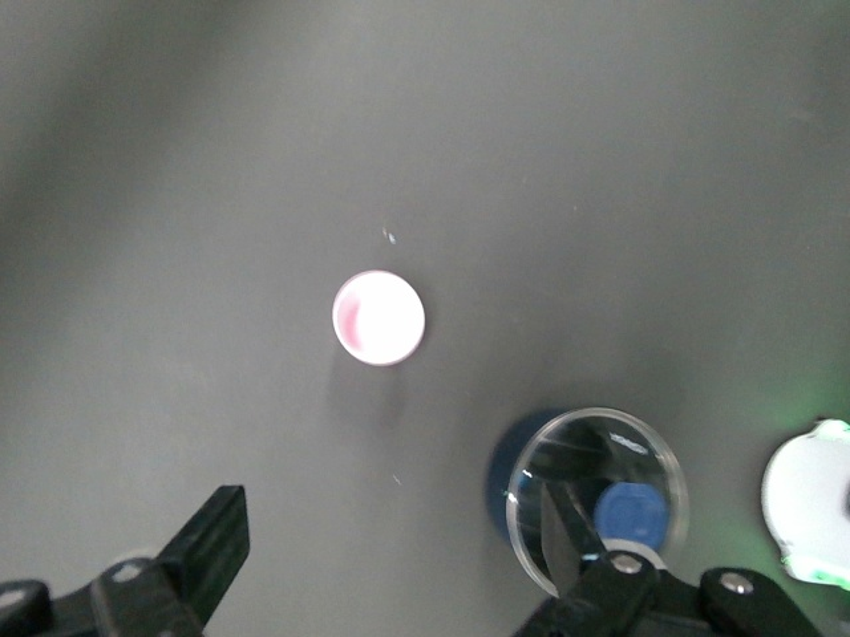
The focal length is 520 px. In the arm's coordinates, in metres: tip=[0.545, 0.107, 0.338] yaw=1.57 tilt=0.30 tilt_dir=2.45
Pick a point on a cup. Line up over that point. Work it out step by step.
Cup: at (379, 316)
Spot straight below the gripper: (351, 438)
Gap right in the picture ~ 0.020 m
Gap up in the picture ~ 0.108 m
Picture right, in the arm's axes = (cos(yaw), sin(yaw)) = (cos(1.57), sin(1.57)) = (0.001, 1.000)
Picture up, in the arm's axes = (-sin(yaw), cos(yaw)) = (-1.000, 0.001)
Move = gap right * picture right + gap up * picture up = 0.020 * (0.001, 1.000) + 0.108 * (-1.000, 0.001) = (-0.108, 0.020) m
Goal = tip + move = (0.545, 0.107) + (-0.108, 0.020) = (0.437, 0.127) m
Length of the move = sqrt((-0.108)**2 + 0.020**2) = 0.110 m
Already lined up (within 0.02 m)? 0.110 >= 0.02, so no
